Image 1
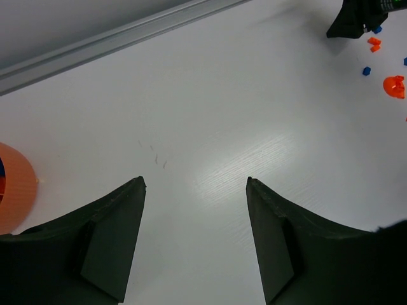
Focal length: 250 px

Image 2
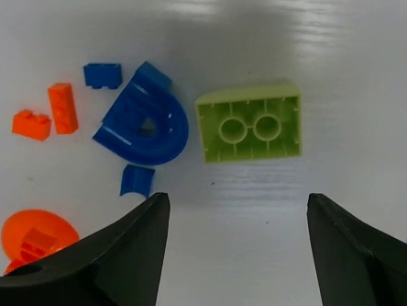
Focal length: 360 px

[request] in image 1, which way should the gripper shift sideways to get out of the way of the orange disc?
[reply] right
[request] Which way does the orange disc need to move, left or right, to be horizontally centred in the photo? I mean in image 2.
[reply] right
